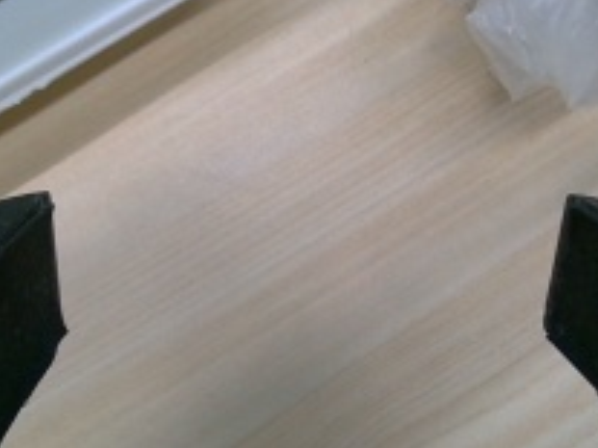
(1) Which is closest to the camera between the point at (414, 226) and the point at (587, 342)? Use a full sentence.
Solution: Of the two, the point at (414, 226) and the point at (587, 342), the one nearest the camera is the point at (587, 342).
(2) If I'm looking through this camera, how far away is the point at (431, 296)? Use a full sentence.
Solution: The camera depth at the point at (431, 296) is 16.8 cm.
(3) How far back from the lens is the point at (212, 377)? Use a full sentence.
Solution: The point at (212, 377) sits 15.9 cm from the camera.
(4) So how far is the point at (27, 166) from the point at (212, 377)? Use a full sentence.
Solution: The distance separating the point at (27, 166) and the point at (212, 377) is roughly 8.0 cm.
(5) Estimate the distance from the camera to the point at (27, 166). Use a full sentence.
Solution: Measured from the camera, the point at (27, 166) is 17.5 cm away.
(6) What depth does the camera see the point at (189, 183) at? Use a full sentence.
Solution: In this image, the depth of the point at (189, 183) is roughly 17.5 cm.
